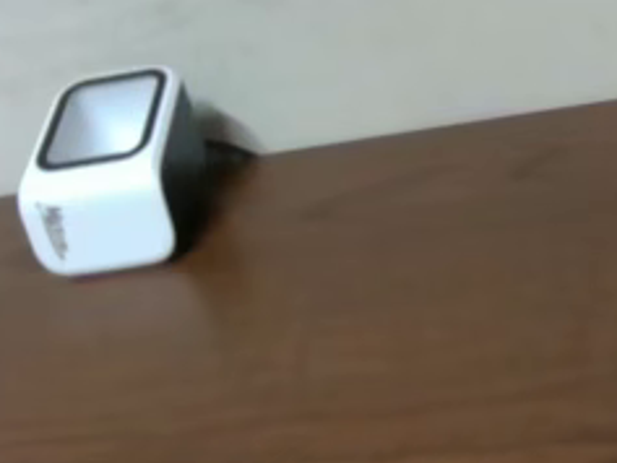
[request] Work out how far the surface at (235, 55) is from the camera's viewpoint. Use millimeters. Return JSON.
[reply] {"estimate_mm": 605}
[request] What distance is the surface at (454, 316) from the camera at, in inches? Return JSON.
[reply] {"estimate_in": 15.9}
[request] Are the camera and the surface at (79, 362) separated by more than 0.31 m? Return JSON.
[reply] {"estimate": true}
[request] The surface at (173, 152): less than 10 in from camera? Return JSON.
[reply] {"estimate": false}
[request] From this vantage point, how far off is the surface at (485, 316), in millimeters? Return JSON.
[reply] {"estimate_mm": 396}
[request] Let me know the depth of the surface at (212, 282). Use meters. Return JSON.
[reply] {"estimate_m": 0.498}
